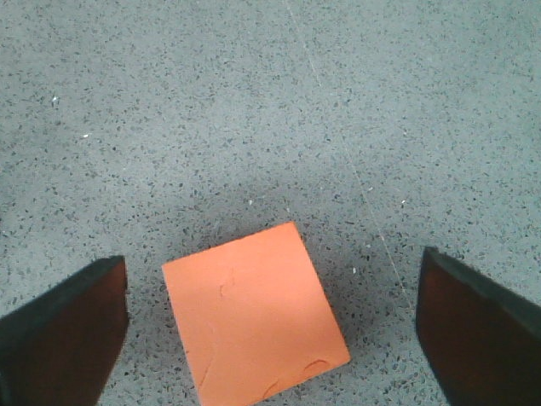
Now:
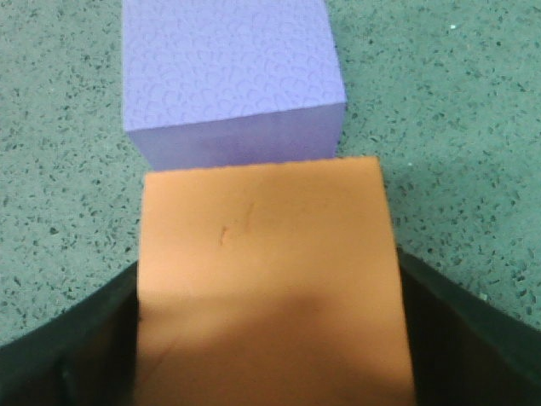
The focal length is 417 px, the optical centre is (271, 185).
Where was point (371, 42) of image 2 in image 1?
[14, 153]
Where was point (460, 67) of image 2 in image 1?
[82, 171]
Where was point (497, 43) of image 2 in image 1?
[115, 149]
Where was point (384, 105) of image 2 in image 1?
[16, 207]
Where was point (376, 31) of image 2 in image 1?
[18, 144]
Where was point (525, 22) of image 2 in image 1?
[139, 130]
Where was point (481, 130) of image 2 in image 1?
[90, 220]
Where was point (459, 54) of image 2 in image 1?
[84, 159]
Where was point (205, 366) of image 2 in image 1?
out of view
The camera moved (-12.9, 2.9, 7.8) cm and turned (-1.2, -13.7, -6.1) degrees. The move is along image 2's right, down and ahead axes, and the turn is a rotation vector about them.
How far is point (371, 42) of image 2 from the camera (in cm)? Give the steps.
Same point in image 1: (14, 153)
Lens distortion: small
Without the rotation = (14, 153) rotated by (1.2, 13.7, 6.1) degrees = (140, 129)
Disparity in x = 140 − 371 = -231 px
Pixels from centre = 140 − 271 = -131 px
Depth = (focal length × move right − pixels from centre × move ahead) ÷ disparity = (417 × (-12.9) − (-131) × 7.8) ÷ (-231) = (-5379.3 − (-1021.8)) ÷ (-231) = -4357.5 ÷ (-231) = 18.9 cm
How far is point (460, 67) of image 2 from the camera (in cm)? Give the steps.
Same point in image 1: (82, 171)
Lens distortion: small
Without the rotation = (82, 171) rotated by (1.2, 13.7, 6.1) degrees = (195, 150)
Disparity in x = 195 − 460 = -265 px
Pixels from centre = 195 − 271 = -76 px
Depth = (focal length × move right − pixels from centre × move ahead) ÷ disparity = (417 × (-12.9) − (-76) × 7.8) ÷ (-265) = (-5379.3 − (-592.8)) ÷ (-265) = -4786.5 ÷ (-265) = 18.1 cm
